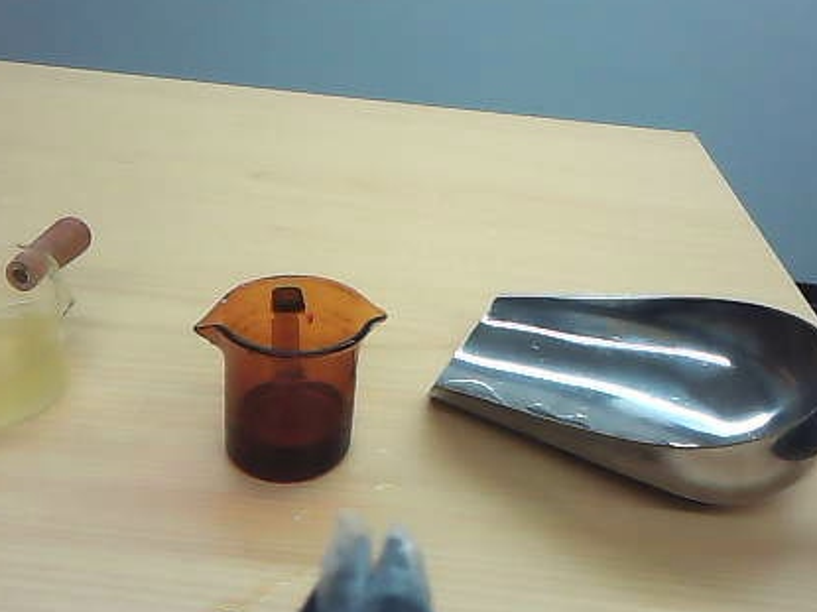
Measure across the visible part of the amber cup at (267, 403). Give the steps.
Physical size ≈ 7.8 cm
Edges: (248, 474), (302, 277)
Apparent size = √((302 - 248)² + (474 - 277)²) = 204 px
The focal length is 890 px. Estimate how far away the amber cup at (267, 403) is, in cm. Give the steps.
Depth = focal length × physical size / apparent size = 890 × 7.8 / 204 = 34.0 cm
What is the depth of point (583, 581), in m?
0.314
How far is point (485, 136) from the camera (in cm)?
72.9
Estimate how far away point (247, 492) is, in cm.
33.7
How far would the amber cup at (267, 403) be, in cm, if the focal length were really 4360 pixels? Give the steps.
Depth = focal length × physical size / apparent size = 4360 × 7.8 / 204 = 166.7 cm
